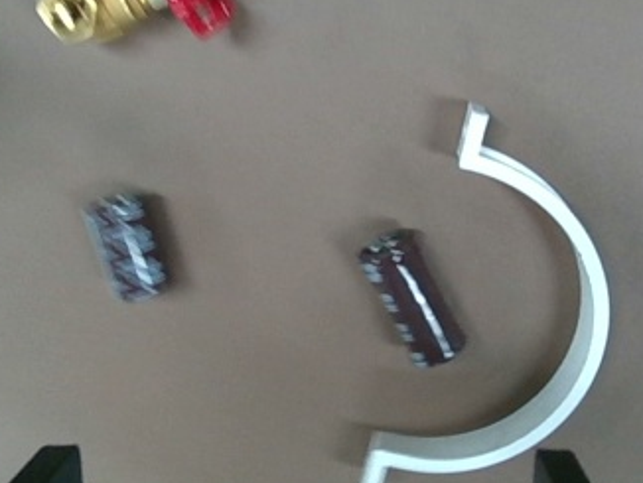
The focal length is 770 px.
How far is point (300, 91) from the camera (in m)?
0.357
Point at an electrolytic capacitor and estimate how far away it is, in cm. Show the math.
Position in the image: (395, 267)
Edges: (382, 234), (441, 362)
Apparent size = √((441 - 382)² + (362 - 234)²) = 141 px
Real size ≈ 6.5 cm
Distance from the camera = focal length · real size / apparent size = 770 · 6.5 / 141 = 35.5 cm
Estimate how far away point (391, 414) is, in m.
0.398
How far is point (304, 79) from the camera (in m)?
0.355
